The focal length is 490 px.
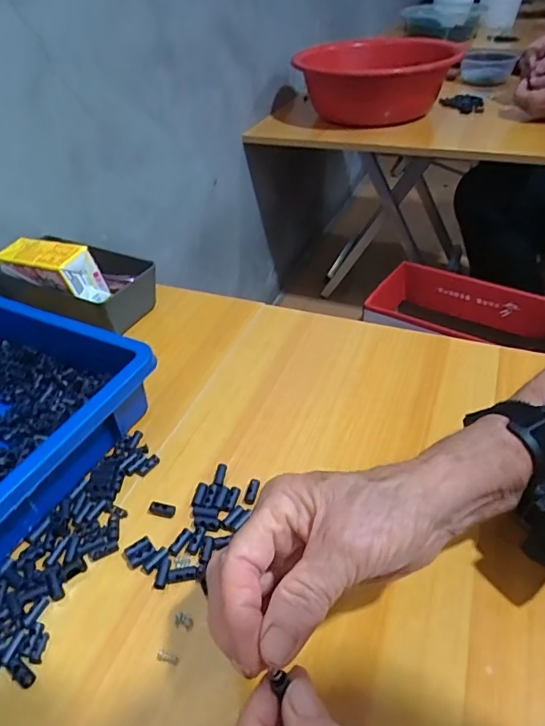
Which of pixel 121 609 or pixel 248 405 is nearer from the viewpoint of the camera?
pixel 121 609

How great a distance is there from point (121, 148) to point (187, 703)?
670 millimetres

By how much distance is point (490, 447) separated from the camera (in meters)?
0.274

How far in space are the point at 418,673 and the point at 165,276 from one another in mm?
758

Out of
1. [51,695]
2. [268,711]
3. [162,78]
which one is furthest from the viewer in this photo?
[162,78]

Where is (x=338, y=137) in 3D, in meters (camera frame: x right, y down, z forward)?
(0.132, -0.452, 0.977)

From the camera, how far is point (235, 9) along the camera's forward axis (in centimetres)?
88.6

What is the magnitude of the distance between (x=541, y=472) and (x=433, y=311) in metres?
0.933

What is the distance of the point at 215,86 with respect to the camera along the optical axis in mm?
842

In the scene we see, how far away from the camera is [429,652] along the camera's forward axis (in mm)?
279

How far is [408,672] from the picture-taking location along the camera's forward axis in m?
0.273

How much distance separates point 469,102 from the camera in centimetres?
105.8

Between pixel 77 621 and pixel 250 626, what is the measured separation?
0.153 m

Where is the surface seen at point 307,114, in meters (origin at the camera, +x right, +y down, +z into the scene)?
(0.094, -0.668, 1.313)

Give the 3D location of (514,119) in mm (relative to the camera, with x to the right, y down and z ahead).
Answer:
(491, -494, 991)

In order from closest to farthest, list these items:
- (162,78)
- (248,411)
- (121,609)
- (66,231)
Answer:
(121,609) < (248,411) < (66,231) < (162,78)

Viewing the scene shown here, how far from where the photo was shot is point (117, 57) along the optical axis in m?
0.654

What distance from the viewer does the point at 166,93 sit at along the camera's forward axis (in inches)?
29.66

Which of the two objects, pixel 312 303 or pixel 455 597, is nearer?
pixel 455 597

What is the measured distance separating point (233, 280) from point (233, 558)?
930mm

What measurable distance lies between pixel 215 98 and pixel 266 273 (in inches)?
18.82

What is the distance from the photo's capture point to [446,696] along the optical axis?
265 mm

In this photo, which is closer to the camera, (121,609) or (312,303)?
(121,609)
